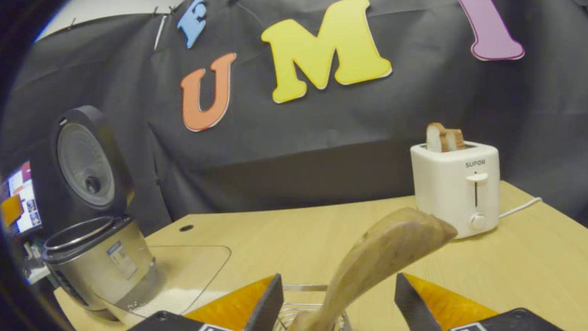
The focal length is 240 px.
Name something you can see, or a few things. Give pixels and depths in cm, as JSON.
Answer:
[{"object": "toaster", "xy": [456, 185], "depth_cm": 31.0}]

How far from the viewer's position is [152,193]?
1.065 meters

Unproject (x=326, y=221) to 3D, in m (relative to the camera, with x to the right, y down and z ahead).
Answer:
(0.078, 0.154, 0.560)

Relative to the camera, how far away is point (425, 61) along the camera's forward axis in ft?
1.470

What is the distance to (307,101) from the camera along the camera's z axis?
635 millimetres

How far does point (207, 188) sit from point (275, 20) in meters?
0.741

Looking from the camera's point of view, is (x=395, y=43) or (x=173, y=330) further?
(x=395, y=43)

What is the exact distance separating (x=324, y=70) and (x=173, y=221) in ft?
3.435

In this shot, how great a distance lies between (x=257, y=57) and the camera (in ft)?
2.382

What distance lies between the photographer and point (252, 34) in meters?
0.727

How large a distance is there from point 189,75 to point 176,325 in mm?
1107

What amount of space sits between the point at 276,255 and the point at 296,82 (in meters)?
0.510

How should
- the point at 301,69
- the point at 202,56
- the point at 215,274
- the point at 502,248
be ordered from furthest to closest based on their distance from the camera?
1. the point at 202,56
2. the point at 301,69
3. the point at 215,274
4. the point at 502,248

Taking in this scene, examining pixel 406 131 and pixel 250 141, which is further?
pixel 250 141

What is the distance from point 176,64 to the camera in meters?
1.003

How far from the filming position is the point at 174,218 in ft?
3.570

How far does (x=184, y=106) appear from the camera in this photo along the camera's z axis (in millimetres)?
940

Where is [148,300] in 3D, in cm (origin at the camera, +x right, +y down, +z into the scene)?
(-29.0, 26.4, 31.0)
